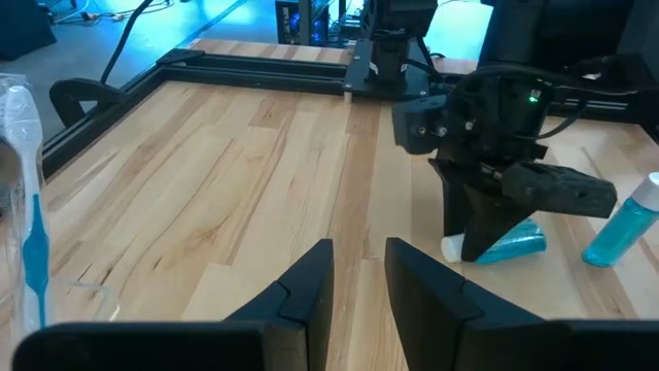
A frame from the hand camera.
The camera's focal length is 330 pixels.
<question>Would the left-right distance between the cap at pixel (451, 242) and the toothbrush at pixel (24, 134) start shrinking if the cap at pixel (451, 242) rolled toward the right of the picture?</question>
<answer>No</answer>
<question>If a printer prints this photo starting from its bottom edge, which of the cap at pixel (451, 242) or the toothbrush at pixel (24, 134) gets printed first?</question>
<answer>The cap</answer>
<question>If the two objects switched spots, which would shift left in the camera's view, the cap at pixel (451, 242) or the toothbrush at pixel (24, 134)?</question>
<answer>The cap</answer>
